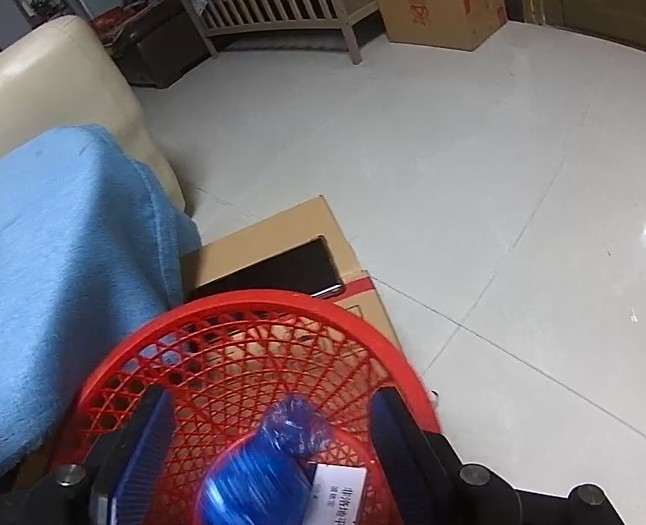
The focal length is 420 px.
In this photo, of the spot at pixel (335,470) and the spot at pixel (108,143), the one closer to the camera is the spot at pixel (335,470).
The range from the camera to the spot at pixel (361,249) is 102 cm.
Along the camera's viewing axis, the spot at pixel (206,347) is 26 cm out.
